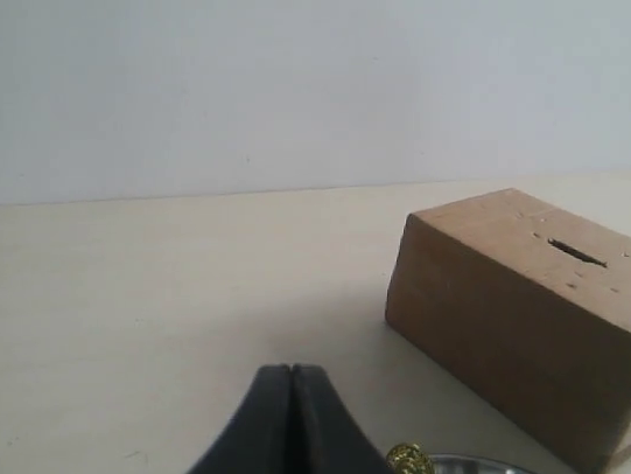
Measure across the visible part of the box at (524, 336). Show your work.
Real span ≈ 15.8 cm
Edge pixels: (479, 395), (608, 229)
Span in the image = sqrt((608 - 479)^2 + (395 - 229)^2) = 210 px
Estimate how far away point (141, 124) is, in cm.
61.7
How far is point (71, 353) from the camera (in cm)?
41.9
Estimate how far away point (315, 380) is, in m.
0.108
